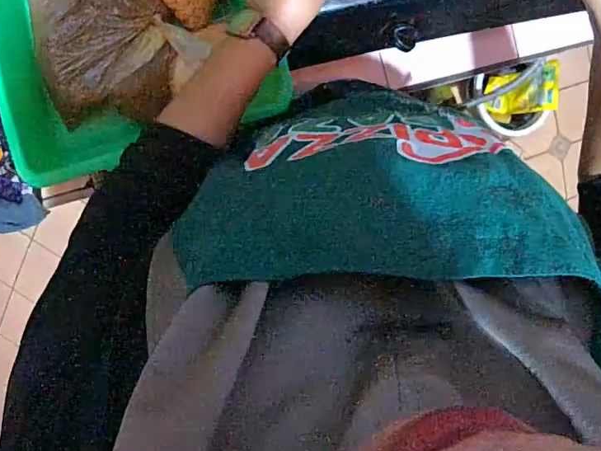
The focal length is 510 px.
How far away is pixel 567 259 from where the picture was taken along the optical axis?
0.204 m

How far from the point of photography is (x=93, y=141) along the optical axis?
515 millimetres

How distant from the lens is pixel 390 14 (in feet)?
1.686

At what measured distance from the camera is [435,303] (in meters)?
0.206

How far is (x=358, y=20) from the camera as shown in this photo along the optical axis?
1.675ft

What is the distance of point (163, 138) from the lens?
383mm
